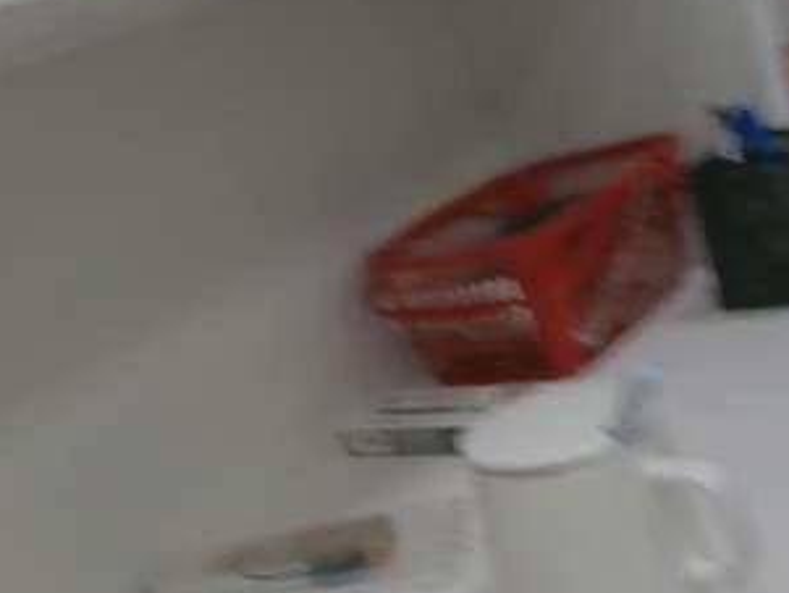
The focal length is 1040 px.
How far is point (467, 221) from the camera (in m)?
0.882
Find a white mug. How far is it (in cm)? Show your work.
Position in the image: (580, 528)
Endpoints: (488, 557), (724, 478)
Apparent span = sqrt((724 - 488)^2 + (557 - 478)^2) = 249 px
Real span ≈ 10.2 cm
Distance from the camera = focal length * real span / apparent span = 1040 * 10.2 / 249 = 42.6 cm
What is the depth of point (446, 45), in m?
0.883
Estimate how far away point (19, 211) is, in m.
0.622
